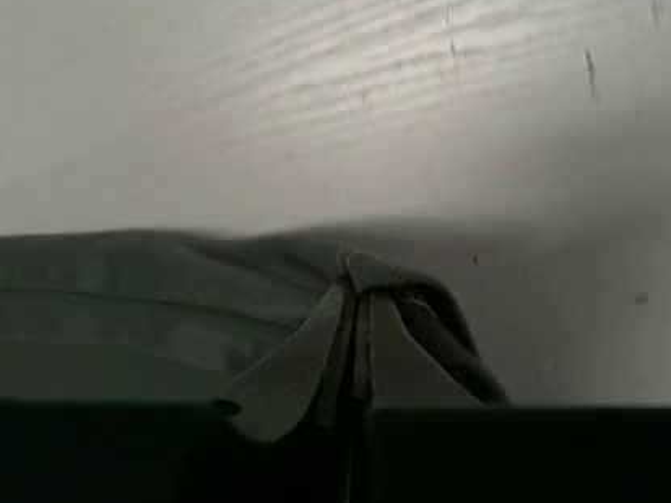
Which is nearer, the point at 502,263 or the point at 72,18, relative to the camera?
the point at 502,263

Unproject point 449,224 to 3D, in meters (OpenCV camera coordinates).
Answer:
(0.036, -0.009, 0.200)

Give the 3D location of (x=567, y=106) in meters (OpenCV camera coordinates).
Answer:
(0.069, -0.043, 0.182)

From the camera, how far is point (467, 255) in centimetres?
20.0

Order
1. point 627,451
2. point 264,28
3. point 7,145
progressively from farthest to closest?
point 7,145
point 264,28
point 627,451

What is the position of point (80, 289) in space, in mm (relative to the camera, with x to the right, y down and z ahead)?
(-89, 13, 231)

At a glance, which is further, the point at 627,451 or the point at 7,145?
the point at 7,145

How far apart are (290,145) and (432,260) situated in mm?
60

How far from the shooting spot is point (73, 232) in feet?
0.785

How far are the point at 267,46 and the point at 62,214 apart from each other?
10.0 centimetres

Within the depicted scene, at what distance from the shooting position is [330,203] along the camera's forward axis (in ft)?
0.686

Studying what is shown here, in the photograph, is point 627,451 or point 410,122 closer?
point 627,451

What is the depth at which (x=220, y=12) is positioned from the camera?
0.672ft

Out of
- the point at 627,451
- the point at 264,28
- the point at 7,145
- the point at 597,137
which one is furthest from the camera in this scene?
the point at 7,145

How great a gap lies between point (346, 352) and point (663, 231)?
12.8 centimetres

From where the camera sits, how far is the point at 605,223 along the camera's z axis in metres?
0.186

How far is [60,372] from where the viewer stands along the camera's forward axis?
0.246 meters

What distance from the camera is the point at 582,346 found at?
197 millimetres

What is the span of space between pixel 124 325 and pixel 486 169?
5.31 inches

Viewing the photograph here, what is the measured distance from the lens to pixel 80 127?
0.750 feet

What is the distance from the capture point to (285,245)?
0.710 ft

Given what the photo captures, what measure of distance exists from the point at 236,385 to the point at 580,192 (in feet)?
0.449

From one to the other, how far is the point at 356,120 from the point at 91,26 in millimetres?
97
